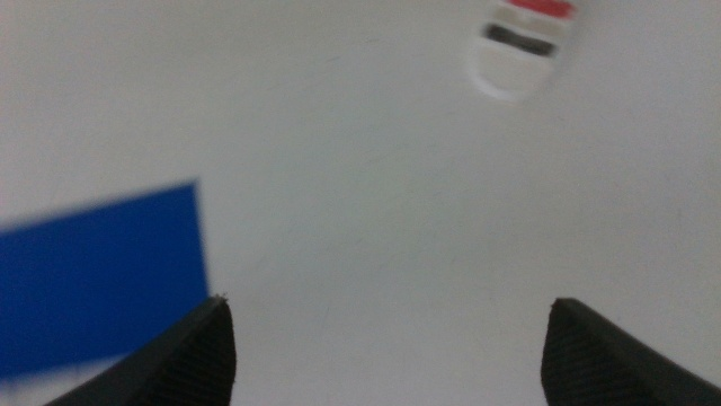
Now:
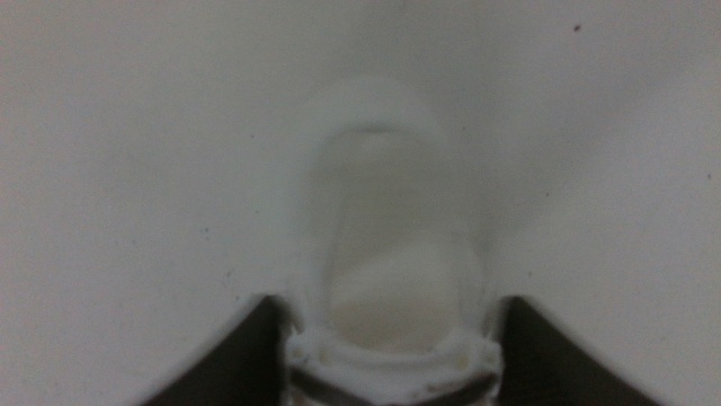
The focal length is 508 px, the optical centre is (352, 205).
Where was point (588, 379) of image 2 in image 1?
on the gripper
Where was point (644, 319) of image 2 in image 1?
[654, 23]
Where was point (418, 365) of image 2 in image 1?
out of view
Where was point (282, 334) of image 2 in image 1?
on the gripper
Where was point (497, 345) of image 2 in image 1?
on the gripper
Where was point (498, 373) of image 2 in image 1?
on the gripper
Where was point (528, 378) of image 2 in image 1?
on the gripper
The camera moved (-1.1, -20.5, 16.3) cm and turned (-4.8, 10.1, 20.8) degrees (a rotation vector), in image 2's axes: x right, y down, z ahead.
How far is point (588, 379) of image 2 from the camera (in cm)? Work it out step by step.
Match in image 1: it moves with the camera, so can't triangulate
Estimated depth ~ 8.1 cm
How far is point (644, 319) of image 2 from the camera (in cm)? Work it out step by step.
Match in image 1: (654, 23)
Lens distortion: small
Without the rotation = (654, 23) rotated by (4.8, -10.1, -20.8) degrees = (468, -89)
Shift in y = -89 - 319 = -408 px
Pixels from centre = -89 - 205 = -294 px
Depth = (focal length * move down - pixels from centre * move ahead) / shift = (508 * (-20.5) - (-294) * 16.3) / (-408) = (-10414 - (-4792.2)) / (-408) = -5621.8 / (-408) = 13.8 cm
